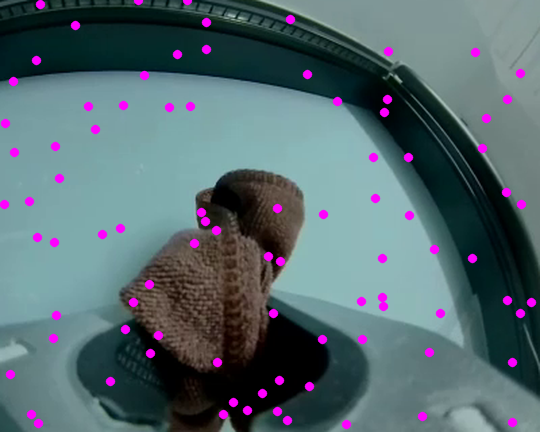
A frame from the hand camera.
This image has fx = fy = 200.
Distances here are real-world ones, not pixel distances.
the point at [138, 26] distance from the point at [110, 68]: 6.0 centimeters
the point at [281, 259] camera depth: 8.7 centimeters
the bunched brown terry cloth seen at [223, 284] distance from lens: 6.4 centimeters
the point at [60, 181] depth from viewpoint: 9.1 centimeters
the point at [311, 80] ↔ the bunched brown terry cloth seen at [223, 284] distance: 31.8 centimeters
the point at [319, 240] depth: 16.9 centimeters
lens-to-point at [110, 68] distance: 14.3 centimeters
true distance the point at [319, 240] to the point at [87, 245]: 16.4 centimeters
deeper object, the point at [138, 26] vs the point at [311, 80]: The point at [311, 80]
